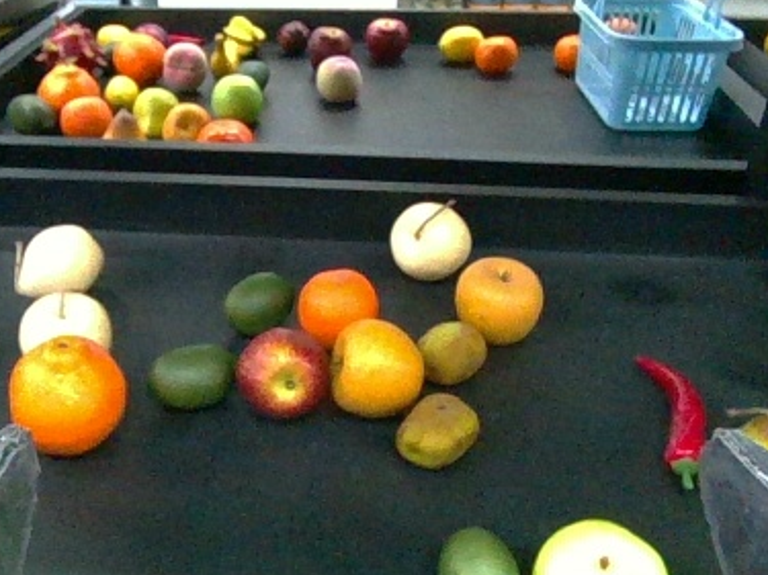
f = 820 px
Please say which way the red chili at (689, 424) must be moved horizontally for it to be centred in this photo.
left
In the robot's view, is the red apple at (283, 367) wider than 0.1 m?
nope
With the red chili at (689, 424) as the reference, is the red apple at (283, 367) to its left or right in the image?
left
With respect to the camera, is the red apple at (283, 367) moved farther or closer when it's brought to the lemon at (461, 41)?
farther
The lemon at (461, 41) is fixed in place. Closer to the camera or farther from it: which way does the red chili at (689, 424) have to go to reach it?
farther
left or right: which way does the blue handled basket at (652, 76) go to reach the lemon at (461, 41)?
left
